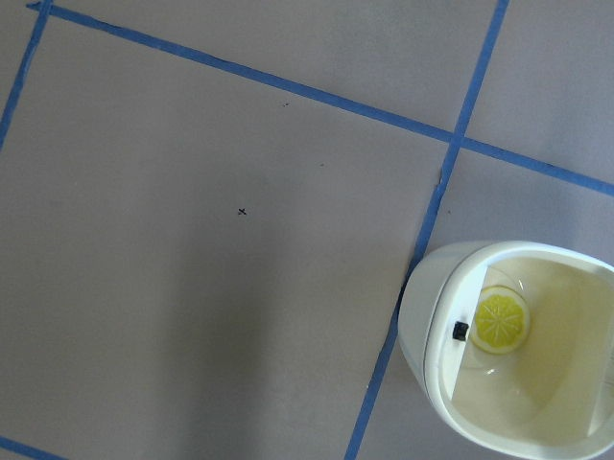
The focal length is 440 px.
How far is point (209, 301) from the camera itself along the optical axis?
16.09 inches

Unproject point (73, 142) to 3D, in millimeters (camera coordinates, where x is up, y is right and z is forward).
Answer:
(80, -217, 409)

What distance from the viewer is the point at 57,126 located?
409mm

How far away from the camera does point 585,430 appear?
285 millimetres

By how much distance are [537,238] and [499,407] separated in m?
0.15

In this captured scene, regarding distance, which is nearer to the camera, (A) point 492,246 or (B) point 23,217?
(A) point 492,246

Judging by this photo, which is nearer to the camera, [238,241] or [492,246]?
[492,246]

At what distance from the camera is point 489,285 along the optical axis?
400mm

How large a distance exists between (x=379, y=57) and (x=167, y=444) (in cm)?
40.7

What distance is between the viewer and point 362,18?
40.9 centimetres

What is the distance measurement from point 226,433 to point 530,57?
1.458ft

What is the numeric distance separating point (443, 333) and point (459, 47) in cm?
27.4

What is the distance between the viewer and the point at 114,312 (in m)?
0.41

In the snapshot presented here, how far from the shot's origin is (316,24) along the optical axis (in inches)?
16.09

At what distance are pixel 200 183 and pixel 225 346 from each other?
5.98 inches

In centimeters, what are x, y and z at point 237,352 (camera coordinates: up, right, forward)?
(-11.4, -6.5, 40.8)

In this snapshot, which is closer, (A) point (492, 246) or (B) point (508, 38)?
(A) point (492, 246)

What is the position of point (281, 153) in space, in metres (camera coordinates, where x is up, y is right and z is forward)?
(0.069, -0.025, 0.408)

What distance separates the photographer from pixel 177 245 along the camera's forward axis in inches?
16.09

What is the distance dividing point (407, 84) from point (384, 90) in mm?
22

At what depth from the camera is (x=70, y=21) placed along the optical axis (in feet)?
1.34
